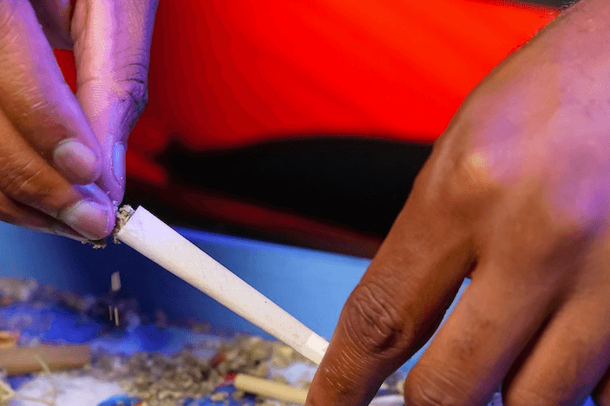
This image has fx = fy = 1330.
Q: Depth reading at the white rolling paper joint seen at (213, 278)? Use millimeters.
A: 375 mm
Q: Going by depth from the camera, is the surface at (481, 376) the nearer one relative to the surface at (290, 397)? Answer yes or no.
A: Yes
Q: Tell me the distance from the camera to the surface at (205, 81). Use millimeters.
A: 546 mm
Q: I want to know how far the surface at (75, 134) is from the camera. Use millimeters.
A: 352 mm
Q: Report the point-to-point distance between the surface at (75, 134) and the white rolling paper joint seen at (213, 278). Use millimeters.
A: 59 mm
